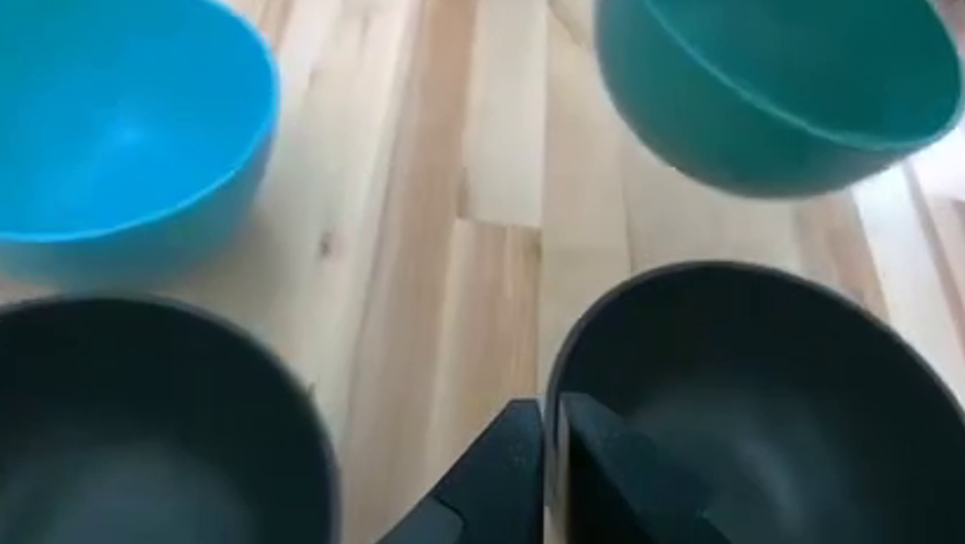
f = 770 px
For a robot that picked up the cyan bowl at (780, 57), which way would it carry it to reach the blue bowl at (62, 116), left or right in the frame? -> left
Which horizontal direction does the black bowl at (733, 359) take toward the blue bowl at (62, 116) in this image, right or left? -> left
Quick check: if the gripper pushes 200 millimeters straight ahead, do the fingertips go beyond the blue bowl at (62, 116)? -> no
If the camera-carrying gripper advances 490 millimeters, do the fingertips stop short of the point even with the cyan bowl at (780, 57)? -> no
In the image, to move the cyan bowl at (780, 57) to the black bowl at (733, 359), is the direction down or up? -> down
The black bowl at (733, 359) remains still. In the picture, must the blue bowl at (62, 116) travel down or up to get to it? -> down
